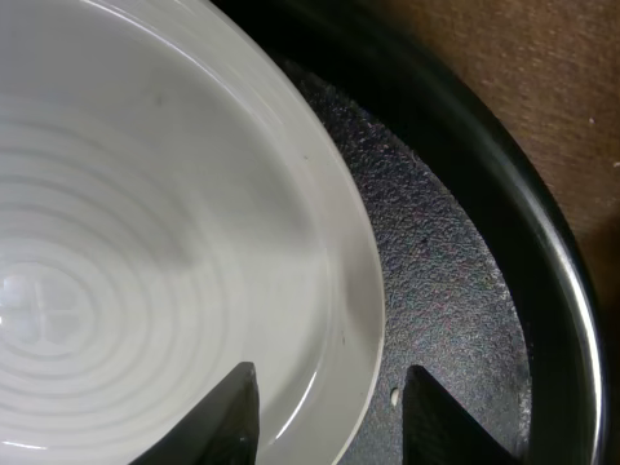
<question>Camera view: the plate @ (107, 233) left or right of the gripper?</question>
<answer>Left</answer>
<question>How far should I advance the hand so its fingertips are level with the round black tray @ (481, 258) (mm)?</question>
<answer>~40 mm</answer>
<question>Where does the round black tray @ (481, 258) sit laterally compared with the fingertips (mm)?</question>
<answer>Right: 48 mm</answer>
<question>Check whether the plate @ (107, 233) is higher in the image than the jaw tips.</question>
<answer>Yes</answer>
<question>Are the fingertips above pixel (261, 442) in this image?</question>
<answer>Yes</answer>
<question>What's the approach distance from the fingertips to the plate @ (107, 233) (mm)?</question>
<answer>~29 mm</answer>
